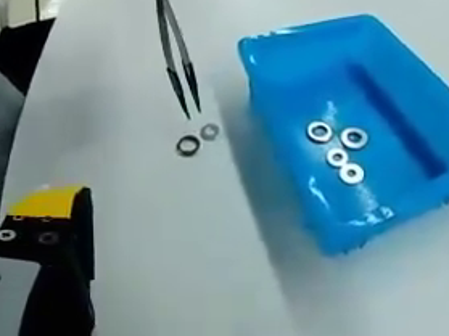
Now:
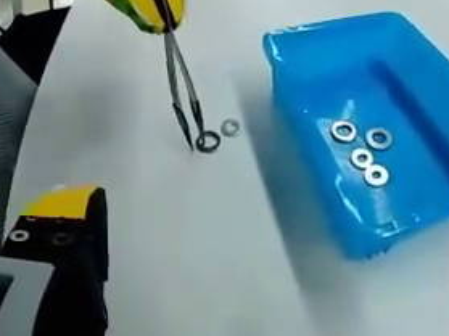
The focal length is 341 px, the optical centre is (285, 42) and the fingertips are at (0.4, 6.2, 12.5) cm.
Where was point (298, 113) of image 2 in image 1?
[274, 116]
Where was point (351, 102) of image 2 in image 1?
[327, 103]
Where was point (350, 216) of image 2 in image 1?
[326, 213]
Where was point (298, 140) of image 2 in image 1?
[275, 142]
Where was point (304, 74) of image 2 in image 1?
[280, 78]
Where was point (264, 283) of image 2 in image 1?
[245, 279]
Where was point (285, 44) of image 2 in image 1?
[260, 49]
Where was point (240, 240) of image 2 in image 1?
[221, 238]
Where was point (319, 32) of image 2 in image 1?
[294, 37]
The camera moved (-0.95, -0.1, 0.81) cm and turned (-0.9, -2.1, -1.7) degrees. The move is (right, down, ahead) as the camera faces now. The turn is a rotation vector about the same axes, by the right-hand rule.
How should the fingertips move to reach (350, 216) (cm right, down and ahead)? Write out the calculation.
In image 1: (326, 213)
Lens distortion: too large to triangulate
Depth ≈ 13.8 cm
Right of the camera ≈ 2.9 cm
Down from the camera ≈ 7.9 cm
Offset = (right, down, depth) − fingertips = (2.9, 7.9, 13.8) − (0.4, 6.2, 12.5) = (2.5, 1.7, 1.3) cm
Would closing now pinch that exact spot? maybe
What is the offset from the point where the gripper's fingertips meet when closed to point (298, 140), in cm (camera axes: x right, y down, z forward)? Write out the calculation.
In image 1: (275, 142)
Lens distortion: too large to triangulate
Depth ≈ 22.2 cm
Right of the camera ≈ 0.8 cm
Down from the camera ≈ 6.6 cm
Offset = (right, down, depth) − fingertips = (0.8, 6.6, 22.2) − (0.4, 6.2, 12.5) = (0.4, 0.4, 9.7) cm
Would closing now pinch that exact spot? no
